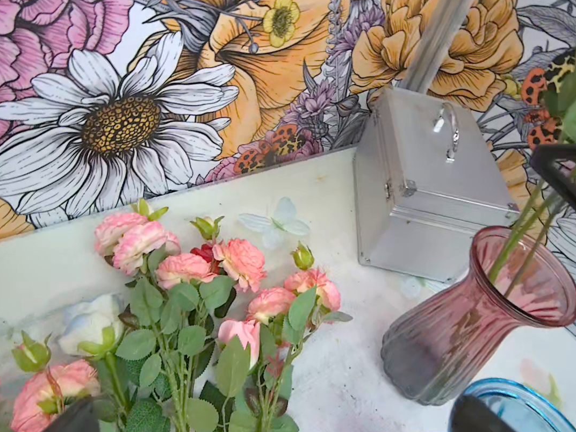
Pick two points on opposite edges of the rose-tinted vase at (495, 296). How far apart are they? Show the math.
Physical size ~ 22.1 cm
Edges: (384, 368), (555, 258)
Apparent size = sqrt((555 - 384)**2 + (368 - 258)**2) = 203 px
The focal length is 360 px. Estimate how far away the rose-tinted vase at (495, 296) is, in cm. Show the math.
Distance from the camera = focal length * physical size / apparent size = 360 * 22.1 / 203 = 39.2 cm
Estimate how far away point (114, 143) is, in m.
0.491
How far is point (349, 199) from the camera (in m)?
0.666
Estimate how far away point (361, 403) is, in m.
0.439
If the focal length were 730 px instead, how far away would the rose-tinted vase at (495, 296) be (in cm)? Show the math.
Distance from the camera = focal length * physical size / apparent size = 730 * 22.1 / 203 = 79.5 cm
